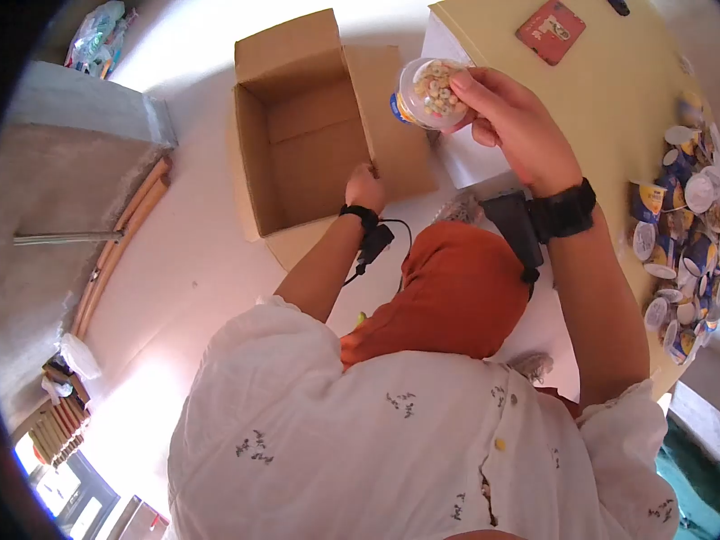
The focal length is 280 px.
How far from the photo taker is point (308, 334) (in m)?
0.244

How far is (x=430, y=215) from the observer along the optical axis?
2.345 feet

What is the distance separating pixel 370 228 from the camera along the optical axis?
0.432 metres

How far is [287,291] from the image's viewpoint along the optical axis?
1.114 feet

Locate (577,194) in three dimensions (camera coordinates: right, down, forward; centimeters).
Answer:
(16.2, -5.8, 15.5)

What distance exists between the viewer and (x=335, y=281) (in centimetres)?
39.0

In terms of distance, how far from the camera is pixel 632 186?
0.254m

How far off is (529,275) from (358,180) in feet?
1.096

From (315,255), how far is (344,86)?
0.370 m

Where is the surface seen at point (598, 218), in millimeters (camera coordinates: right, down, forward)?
(195, -44, 162)

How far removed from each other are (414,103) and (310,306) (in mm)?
250

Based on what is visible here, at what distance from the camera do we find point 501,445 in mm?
176

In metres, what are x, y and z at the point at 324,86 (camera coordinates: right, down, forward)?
(-0.084, -0.372, 0.472)

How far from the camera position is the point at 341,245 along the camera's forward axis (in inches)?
15.89

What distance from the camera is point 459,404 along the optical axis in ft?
0.652
